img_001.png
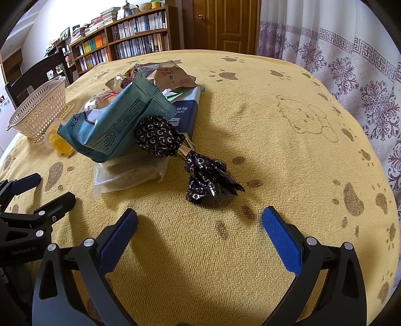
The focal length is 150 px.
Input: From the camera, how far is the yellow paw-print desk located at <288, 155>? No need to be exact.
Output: Around 14 cm
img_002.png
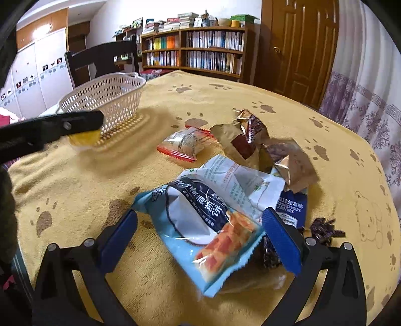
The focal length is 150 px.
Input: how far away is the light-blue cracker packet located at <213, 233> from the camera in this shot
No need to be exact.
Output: Around 11 cm
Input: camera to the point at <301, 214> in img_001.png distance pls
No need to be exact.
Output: Around 11 cm
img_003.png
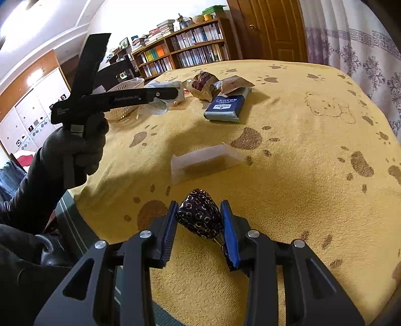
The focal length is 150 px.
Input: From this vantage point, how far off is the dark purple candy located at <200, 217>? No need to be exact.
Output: Around 10 cm
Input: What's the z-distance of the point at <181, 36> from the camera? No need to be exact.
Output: Around 141 cm
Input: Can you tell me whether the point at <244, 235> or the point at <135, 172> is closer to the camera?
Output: The point at <244, 235>
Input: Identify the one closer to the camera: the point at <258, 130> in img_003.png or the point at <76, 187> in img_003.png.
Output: The point at <258, 130> in img_003.png
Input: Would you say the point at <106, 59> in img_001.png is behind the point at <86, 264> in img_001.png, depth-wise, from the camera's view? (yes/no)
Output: Yes
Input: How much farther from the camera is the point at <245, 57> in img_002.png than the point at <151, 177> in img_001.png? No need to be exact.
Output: 108 cm
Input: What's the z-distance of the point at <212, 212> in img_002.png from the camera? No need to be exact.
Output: Around 12 cm
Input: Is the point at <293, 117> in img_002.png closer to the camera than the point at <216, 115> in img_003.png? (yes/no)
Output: No
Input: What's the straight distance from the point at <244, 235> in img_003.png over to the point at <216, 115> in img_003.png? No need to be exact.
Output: Around 19 cm
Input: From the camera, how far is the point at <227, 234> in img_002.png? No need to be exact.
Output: Around 10 cm
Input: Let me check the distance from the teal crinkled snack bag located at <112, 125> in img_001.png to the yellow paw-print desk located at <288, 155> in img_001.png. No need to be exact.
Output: Around 16 cm
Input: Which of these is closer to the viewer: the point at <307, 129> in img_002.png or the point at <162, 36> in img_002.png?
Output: The point at <307, 129> in img_002.png
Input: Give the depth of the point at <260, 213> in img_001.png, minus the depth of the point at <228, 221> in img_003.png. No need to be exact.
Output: 2 cm
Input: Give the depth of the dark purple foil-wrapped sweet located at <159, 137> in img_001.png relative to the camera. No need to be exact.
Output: Around 11 cm
